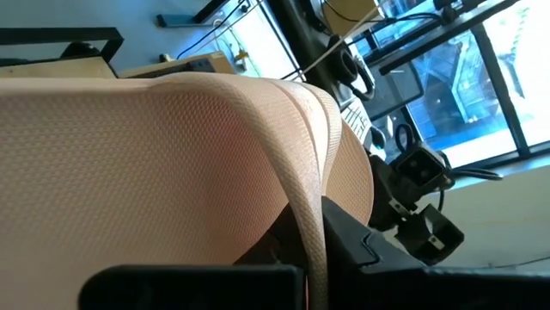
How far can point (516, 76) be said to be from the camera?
265.7cm

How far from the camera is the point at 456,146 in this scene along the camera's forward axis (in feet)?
9.940

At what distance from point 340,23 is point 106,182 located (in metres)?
0.876

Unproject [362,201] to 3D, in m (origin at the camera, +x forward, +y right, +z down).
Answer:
(0.164, 0.050, 0.026)

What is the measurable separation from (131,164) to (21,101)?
0.114 ft

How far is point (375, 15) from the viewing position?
799 mm

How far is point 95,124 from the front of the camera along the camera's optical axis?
90mm

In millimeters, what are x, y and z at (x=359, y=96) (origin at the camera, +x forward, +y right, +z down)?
(836, 246, -186)

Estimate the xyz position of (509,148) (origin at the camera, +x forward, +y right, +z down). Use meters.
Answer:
(2.854, 2.398, -0.099)

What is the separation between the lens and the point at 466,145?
2.992 m

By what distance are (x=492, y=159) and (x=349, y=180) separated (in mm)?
3573

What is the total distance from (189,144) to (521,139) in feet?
12.089

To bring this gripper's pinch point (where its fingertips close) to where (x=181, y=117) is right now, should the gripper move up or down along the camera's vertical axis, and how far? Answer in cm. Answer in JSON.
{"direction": "up", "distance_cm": 3.3}

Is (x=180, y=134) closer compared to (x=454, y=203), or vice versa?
(x=180, y=134)

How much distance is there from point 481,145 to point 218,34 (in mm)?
2866

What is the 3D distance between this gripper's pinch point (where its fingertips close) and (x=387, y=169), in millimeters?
293

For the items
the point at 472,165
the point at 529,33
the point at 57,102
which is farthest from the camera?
the point at 472,165

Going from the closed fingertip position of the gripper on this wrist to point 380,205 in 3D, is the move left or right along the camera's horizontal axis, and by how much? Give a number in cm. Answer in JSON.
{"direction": "right", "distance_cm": 12.6}

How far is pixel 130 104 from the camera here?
0.301ft

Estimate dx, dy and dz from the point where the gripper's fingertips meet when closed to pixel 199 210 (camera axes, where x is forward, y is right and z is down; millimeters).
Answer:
(7, -43, 3)

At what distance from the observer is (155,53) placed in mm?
1483

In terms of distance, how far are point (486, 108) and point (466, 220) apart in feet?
3.915

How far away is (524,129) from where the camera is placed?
2.763m

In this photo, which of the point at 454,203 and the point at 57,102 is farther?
the point at 454,203

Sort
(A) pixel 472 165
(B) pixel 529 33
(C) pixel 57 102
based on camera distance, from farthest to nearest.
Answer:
(A) pixel 472 165 > (B) pixel 529 33 > (C) pixel 57 102

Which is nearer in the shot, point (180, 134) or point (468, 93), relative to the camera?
point (180, 134)

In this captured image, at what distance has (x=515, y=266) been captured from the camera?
9.659 feet
